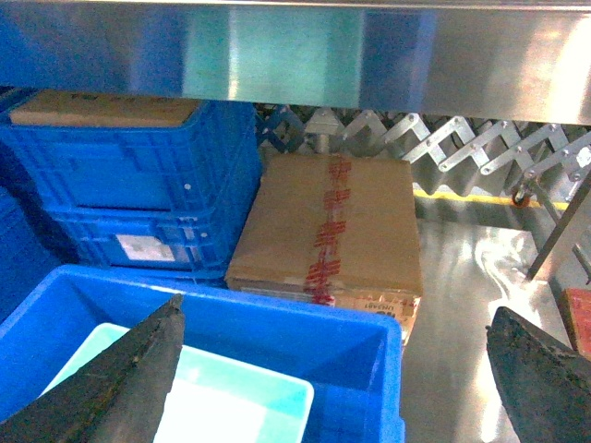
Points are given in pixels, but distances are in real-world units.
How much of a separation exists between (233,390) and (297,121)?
71.8cm

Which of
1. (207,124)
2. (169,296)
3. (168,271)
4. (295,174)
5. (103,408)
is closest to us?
(103,408)

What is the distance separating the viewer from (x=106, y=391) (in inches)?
2.63

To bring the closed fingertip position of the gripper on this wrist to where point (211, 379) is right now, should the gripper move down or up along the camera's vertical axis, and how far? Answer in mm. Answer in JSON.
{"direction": "down", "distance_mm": 188}

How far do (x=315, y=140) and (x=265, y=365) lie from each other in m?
0.639

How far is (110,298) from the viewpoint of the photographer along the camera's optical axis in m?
0.527

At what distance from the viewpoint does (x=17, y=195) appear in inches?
26.64

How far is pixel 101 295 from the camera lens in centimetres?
52.9

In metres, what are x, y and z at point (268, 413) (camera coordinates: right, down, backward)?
(-0.045, 0.257, -0.513)

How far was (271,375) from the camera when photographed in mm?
455

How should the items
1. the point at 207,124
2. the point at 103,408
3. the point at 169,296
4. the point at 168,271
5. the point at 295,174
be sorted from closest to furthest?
the point at 103,408, the point at 169,296, the point at 207,124, the point at 168,271, the point at 295,174

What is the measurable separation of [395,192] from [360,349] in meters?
0.505

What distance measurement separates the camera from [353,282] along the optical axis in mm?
694

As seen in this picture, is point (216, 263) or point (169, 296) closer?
point (169, 296)

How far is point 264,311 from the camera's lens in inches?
18.17

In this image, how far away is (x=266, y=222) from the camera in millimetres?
818

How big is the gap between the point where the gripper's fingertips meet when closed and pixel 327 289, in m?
0.595

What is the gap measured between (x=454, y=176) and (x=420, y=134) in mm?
175

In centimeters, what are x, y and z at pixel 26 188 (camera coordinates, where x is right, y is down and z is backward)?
(-50.5, -7.4, -68.0)

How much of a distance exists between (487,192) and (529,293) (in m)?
0.323

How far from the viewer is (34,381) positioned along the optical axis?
48.8 cm

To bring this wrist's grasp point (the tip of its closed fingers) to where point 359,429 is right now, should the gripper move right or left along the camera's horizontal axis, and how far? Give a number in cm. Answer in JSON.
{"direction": "right", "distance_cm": 7.1}

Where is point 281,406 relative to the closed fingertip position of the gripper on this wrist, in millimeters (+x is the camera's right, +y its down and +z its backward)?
(-36, 219, -400)

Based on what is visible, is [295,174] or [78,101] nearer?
[78,101]

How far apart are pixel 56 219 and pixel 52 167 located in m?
0.115

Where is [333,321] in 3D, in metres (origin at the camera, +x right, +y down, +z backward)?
(0.040, 0.112, -0.446)

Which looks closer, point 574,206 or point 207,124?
point 207,124
